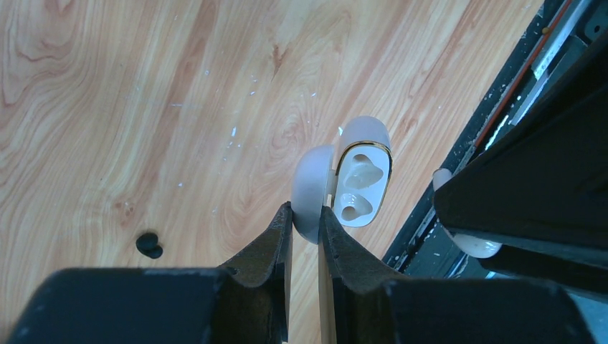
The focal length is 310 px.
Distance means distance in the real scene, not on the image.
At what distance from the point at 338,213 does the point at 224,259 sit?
8.36 inches

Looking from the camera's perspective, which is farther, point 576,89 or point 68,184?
point 68,184

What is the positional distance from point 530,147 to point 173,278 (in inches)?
3.14

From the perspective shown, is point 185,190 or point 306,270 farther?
point 306,270

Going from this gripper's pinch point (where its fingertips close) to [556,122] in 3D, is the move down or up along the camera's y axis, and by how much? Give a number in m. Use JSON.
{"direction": "up", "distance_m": 0.029}

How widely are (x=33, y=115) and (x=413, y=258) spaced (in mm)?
396

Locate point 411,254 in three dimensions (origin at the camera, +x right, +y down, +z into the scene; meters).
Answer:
(0.124, 0.096, 0.375)

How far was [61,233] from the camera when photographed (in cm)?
27.9

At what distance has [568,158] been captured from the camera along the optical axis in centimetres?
6.5

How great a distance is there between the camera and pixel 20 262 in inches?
11.06

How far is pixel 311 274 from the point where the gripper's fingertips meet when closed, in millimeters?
223

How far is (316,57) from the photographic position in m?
0.269

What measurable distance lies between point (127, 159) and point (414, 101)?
0.883 ft

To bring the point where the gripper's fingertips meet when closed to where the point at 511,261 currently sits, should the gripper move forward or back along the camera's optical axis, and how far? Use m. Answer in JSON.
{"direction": "back", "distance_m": 0.060}

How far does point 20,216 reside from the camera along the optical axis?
0.266 metres

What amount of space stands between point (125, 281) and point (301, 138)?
26.3cm

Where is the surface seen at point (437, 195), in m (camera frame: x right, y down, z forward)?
(0.038, 0.006, 0.092)

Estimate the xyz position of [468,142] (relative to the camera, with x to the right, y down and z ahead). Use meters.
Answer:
(0.172, -0.035, 0.334)

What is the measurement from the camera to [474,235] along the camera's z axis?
80 millimetres

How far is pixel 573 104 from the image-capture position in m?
0.068

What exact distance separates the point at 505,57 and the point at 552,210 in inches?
12.02

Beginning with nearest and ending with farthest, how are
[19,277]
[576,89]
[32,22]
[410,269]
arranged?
[576,89] < [32,22] < [19,277] < [410,269]

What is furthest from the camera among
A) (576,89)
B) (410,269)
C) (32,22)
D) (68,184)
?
(410,269)

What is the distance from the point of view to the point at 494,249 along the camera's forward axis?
0.301 feet

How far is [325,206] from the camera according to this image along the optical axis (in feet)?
0.454

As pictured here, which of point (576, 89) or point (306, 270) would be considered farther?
point (306, 270)

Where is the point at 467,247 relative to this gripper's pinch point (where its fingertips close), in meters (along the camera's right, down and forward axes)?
(0.049, 0.005, -0.055)
